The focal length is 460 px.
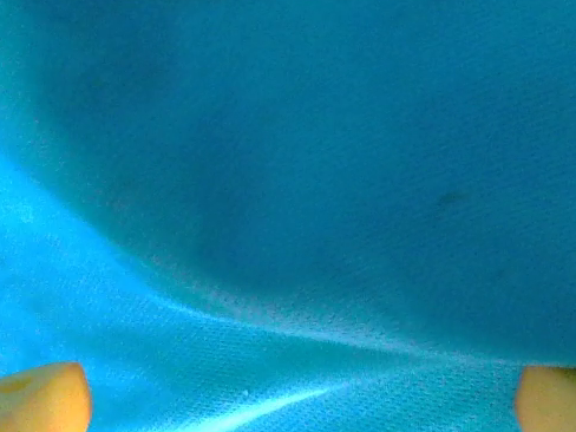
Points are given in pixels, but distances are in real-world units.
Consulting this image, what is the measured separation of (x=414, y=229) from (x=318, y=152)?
0.025 meters

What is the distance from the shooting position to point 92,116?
4.25 inches

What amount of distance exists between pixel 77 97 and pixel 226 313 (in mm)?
62

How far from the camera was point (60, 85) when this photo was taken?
0.354 ft

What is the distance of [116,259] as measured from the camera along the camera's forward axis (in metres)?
0.120

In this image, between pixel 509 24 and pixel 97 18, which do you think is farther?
pixel 97 18

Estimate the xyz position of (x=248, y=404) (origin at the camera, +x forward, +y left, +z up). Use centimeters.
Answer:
(11.9, 1.0, -4.8)

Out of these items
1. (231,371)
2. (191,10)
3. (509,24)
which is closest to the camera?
(509,24)

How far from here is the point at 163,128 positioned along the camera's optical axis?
0.105m

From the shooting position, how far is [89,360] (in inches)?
5.24

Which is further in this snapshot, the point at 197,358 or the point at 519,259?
the point at 197,358

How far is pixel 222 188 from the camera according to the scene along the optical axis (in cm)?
10.4

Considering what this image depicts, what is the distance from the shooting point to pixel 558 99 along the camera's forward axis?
74 mm

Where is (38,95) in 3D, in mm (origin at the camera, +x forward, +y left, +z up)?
(110, 59, 29)

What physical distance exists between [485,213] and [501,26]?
0.032m

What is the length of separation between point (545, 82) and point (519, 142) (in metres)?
0.010

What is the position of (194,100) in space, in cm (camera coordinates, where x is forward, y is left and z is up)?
(10.2, 2.1, 2.5)

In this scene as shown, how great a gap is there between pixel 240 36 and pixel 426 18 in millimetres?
38

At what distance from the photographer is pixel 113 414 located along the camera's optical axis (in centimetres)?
13.2

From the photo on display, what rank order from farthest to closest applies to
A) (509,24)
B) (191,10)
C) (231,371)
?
(231,371) > (191,10) > (509,24)

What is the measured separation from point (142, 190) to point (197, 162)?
0.016m

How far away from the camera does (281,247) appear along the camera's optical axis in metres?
0.101

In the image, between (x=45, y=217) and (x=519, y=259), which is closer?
(x=519, y=259)
